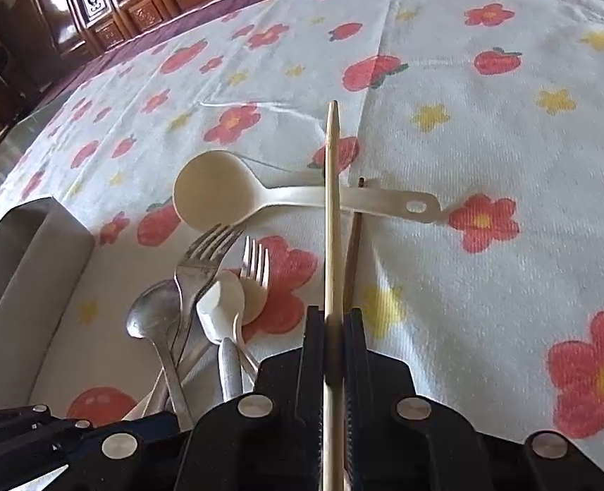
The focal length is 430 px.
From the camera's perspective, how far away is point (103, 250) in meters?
0.333

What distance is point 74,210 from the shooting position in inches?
16.06

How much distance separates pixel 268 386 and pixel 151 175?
1.054 ft

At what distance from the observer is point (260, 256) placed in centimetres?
23.7

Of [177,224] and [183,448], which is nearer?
[183,448]

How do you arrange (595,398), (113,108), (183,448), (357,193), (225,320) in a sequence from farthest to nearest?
(113,108), (357,193), (225,320), (595,398), (183,448)

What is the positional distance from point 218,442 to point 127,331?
21.5 centimetres

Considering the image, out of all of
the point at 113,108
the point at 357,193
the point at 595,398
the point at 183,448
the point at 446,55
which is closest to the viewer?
the point at 183,448

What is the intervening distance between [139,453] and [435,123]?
243mm

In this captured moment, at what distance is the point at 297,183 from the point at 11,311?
0.229 metres

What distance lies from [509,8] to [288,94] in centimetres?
20.7

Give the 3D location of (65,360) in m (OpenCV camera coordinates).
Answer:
(-0.171, 0.084, 0.273)

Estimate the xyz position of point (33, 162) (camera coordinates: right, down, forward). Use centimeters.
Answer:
(-45.0, -12.8, 61.4)

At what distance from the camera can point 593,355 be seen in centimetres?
13.7

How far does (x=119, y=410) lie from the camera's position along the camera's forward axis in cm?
22.5

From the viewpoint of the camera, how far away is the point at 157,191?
348 mm

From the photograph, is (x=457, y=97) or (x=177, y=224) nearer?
(x=457, y=97)

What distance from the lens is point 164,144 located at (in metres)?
0.397

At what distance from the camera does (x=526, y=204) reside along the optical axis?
7.47 inches

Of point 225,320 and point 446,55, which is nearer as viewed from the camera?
point 225,320

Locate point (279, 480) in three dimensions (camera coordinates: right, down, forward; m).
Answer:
(-0.005, 0.041, 0.068)

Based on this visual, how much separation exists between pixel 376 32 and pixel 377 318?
0.926 ft

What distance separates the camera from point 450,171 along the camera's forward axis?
8.80 inches
